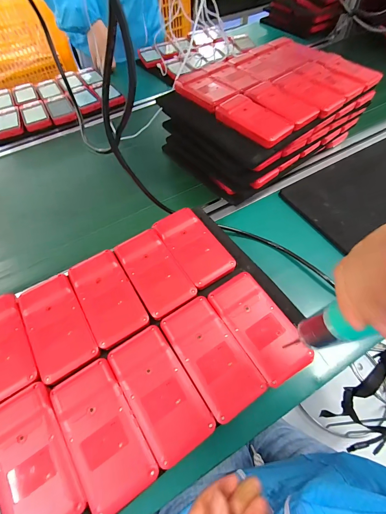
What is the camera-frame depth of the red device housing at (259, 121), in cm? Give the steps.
Edge pixels: (222, 102), (284, 139)
Physical size across the view ≈ 11.5 cm
Size in the image = √((284 − 222)² + (139 − 102)²) = 72 px
Focal length ≈ 260 px
Distance = focal length × physical size ÷ size in the image = 260 × 11.5 ÷ 72 = 41.5 cm
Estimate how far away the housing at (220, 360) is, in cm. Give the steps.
Edge pixels: (179, 308), (245, 408)
Physical size across the view ≈ 12.9 cm
Size in the image = √((245 − 179)² + (408 − 308)²) = 120 px
Distance = focal length × physical size ÷ size in the image = 260 × 12.9 ÷ 120 = 27.9 cm
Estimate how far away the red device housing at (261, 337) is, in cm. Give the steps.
Edge pixels: (228, 281), (295, 374)
Physical size across the view ≈ 12.9 cm
Size in the image = √((295 − 228)² + (374 − 281)²) = 115 px
Distance = focal length × physical size ÷ size in the image = 260 × 12.9 ÷ 115 = 29.2 cm
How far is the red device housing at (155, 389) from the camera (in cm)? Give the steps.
Edge pixels: (124, 342), (191, 451)
Physical size across the view ≈ 13.0 cm
Size in the image = √((191 − 124)² + (451 − 342)²) = 128 px
Distance = focal length × physical size ÷ size in the image = 260 × 13.0 ÷ 128 = 26.4 cm
